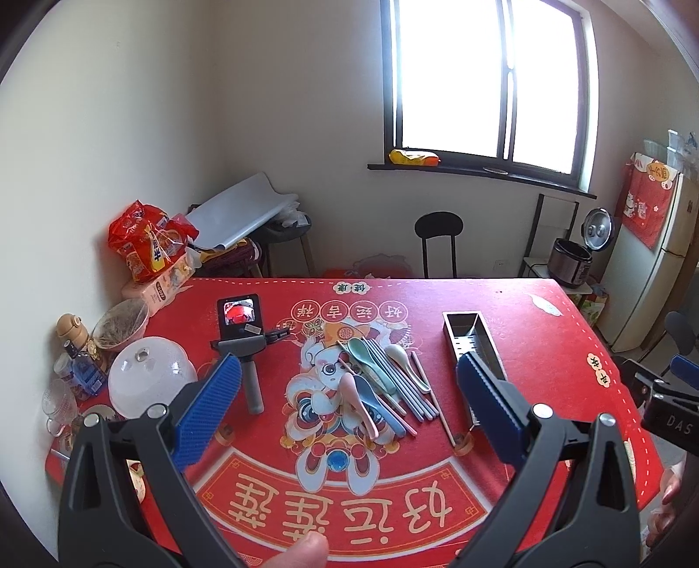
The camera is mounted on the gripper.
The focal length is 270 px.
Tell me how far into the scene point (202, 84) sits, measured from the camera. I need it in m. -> 0.901 meters
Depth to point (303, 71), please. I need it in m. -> 1.016 meters
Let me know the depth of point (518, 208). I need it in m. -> 1.341 meters
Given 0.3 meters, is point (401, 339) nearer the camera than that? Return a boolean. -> False
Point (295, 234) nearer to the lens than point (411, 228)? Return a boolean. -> True
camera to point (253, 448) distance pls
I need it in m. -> 0.378 meters
